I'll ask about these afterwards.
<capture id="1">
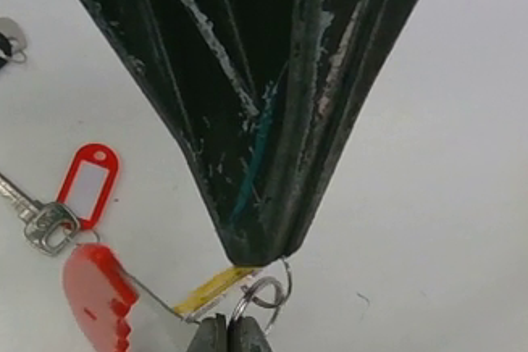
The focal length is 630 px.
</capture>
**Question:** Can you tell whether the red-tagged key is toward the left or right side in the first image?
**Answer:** left

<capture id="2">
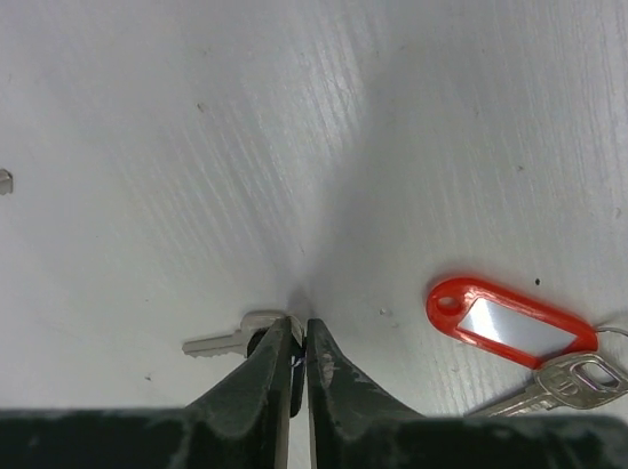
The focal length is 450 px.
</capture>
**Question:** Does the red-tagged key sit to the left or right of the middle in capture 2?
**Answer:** right

